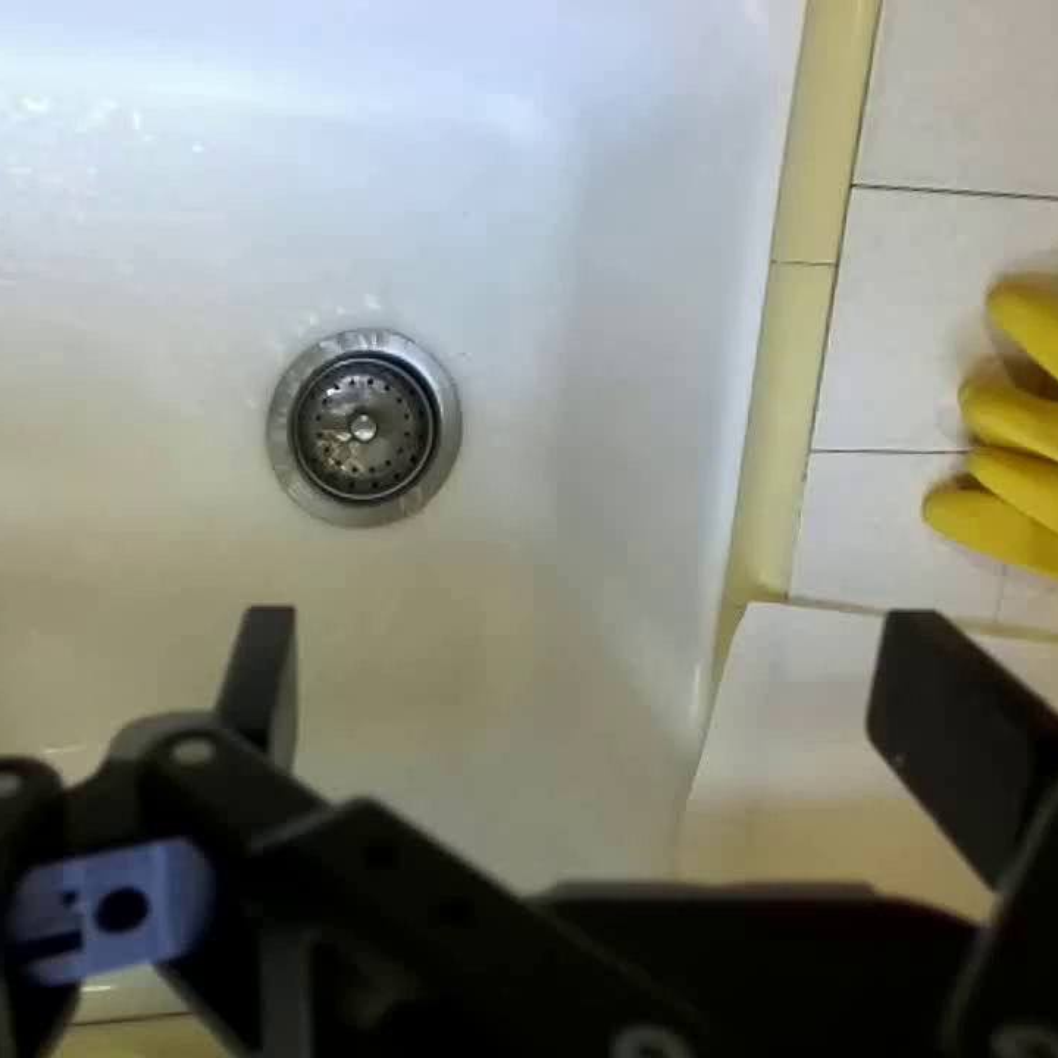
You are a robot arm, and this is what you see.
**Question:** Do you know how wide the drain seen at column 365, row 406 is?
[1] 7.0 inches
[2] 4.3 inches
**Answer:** 2

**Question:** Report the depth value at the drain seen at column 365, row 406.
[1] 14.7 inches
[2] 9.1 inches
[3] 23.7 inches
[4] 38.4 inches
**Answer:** 3

